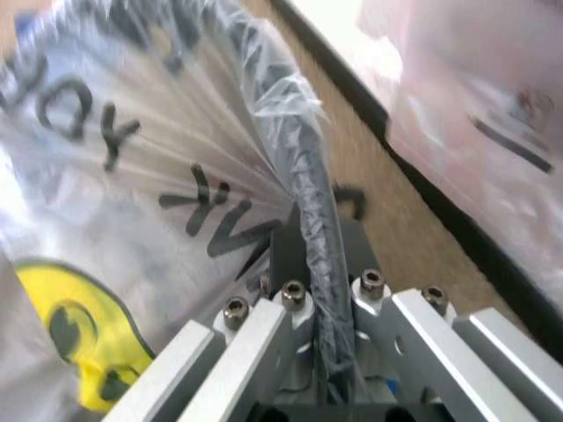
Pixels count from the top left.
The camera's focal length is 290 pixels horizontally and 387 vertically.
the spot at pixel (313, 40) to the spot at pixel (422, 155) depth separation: 13 inches
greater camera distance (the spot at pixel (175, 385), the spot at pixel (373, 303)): the spot at pixel (373, 303)
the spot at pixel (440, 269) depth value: 14 inches
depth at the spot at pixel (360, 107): 18 inches
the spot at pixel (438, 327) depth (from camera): 3 inches
